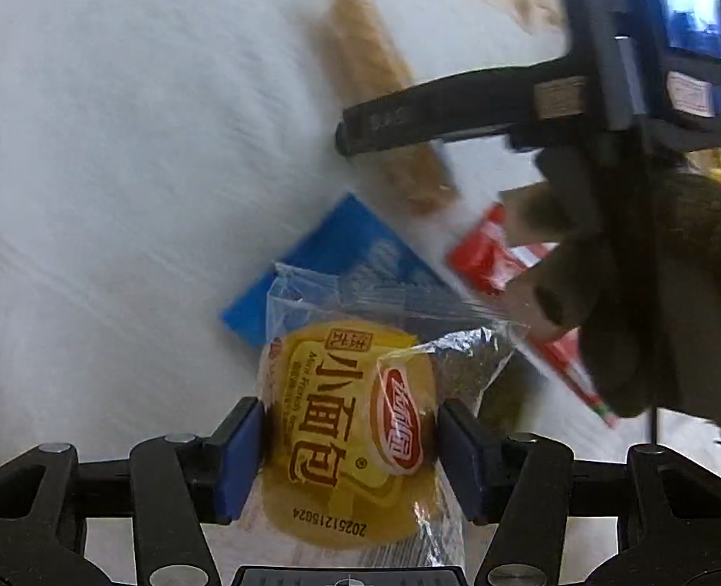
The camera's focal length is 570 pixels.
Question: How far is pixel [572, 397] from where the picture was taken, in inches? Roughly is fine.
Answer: Roughly 12 inches.

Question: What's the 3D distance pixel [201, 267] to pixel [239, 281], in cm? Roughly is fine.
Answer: I get 2 centimeters.

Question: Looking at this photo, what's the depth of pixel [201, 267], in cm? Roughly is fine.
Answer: Depth: 25 centimeters.

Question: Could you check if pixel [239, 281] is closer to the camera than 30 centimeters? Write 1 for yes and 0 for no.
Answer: 1

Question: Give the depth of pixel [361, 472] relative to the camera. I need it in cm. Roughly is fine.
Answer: Looks like 12 centimeters.

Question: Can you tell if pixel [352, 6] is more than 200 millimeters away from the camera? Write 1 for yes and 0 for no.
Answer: 1

